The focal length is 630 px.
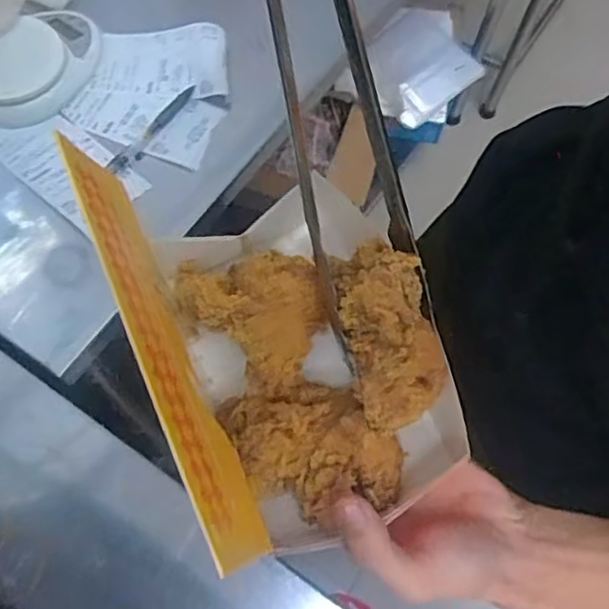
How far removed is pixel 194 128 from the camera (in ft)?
2.069

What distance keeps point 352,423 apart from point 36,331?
34.7 cm

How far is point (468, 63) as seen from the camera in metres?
1.388

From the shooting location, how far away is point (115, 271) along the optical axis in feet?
0.769

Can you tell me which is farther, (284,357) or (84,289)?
(84,289)

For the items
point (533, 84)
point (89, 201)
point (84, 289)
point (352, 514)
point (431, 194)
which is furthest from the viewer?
point (533, 84)

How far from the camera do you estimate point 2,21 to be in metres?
0.654

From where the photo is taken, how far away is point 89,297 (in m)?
0.564

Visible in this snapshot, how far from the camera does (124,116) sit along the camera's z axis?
2.089 feet

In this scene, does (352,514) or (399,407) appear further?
(399,407)

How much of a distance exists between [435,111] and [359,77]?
1120 millimetres

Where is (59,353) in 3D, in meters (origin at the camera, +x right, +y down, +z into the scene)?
(-0.210, 0.042, 0.544)

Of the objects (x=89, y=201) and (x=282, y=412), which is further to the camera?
(x=282, y=412)

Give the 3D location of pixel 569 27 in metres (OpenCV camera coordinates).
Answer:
(0.880, -0.921, 2.102)

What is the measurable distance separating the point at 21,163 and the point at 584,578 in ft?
1.889

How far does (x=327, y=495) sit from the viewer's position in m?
0.311

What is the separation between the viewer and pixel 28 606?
18.59 inches

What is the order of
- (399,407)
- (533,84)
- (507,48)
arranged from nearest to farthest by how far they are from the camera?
1. (399,407)
2. (507,48)
3. (533,84)

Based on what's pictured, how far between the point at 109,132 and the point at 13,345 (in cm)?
22.9

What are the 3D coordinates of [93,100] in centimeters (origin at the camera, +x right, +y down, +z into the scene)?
(-21.4, -20.6, 64.1)

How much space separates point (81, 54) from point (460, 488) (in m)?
0.565

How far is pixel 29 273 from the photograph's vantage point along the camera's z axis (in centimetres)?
57.1

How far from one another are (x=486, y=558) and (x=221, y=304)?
0.626 ft
